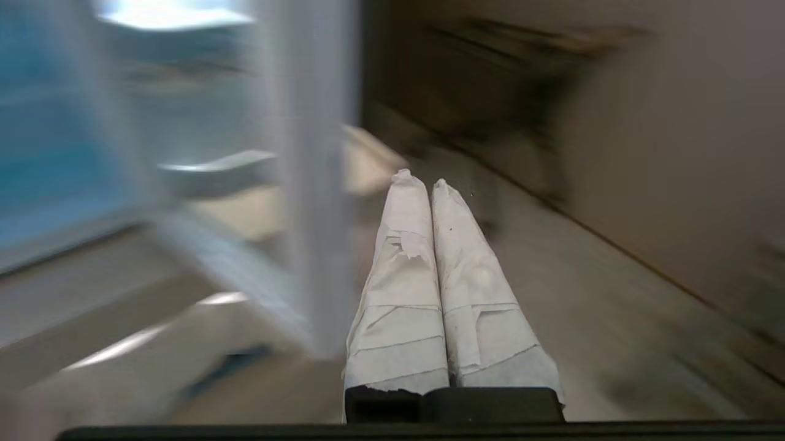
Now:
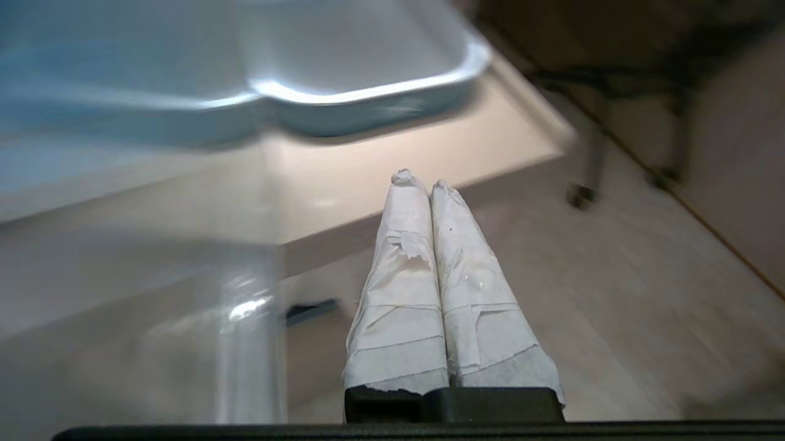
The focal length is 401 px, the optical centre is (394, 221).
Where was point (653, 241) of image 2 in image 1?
[553, 253]
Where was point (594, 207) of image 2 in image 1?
[498, 234]
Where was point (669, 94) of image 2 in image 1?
[531, 133]
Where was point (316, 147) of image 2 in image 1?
[210, 204]
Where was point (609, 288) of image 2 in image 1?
[524, 299]
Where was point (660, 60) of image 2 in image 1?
[517, 109]
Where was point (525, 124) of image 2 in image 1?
[370, 164]
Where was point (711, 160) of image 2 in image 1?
[577, 178]
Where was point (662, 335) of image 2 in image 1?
[576, 329]
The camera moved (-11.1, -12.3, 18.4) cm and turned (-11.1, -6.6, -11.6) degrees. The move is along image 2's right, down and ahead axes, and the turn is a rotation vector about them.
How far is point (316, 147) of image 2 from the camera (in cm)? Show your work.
Same point in image 1: (210, 204)
Lens distortion: small
Corrected for the turn = (210, 204) rotated by (11.1, 6.6, 11.6) degrees = (273, 95)
Parallax in y = 95 - 147 = -52 px
Pixels from centre = 95 - 221 = -126 px
Depth = (focal length × move down - pixels from centre × move ahead) / parallax = (401 × (-12.3) - (-126) × 18.4) / (-52) = (-4932.3 - (-2318.4)) / (-52) = -2613.9 / (-52) = 50.3 cm
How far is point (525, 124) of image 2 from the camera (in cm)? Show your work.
Same point in image 1: (370, 164)
Lens distortion: small
Corrected for the turn = (370, 164) rotated by (11.1, 6.6, 11.6) degrees = (437, 83)
Parallax in x = 437 - 525 = -88 px
Pixels from centre = 437 - 394 = 43 px
Depth = (focal length × move right - pixels from centre × move ahead) / parallax = (401 × (-11.1) - 43 × 18.4) / (-88) = (-4451.1 - 791.2) / (-88) = -5242.3 / (-88) = 59.6 cm
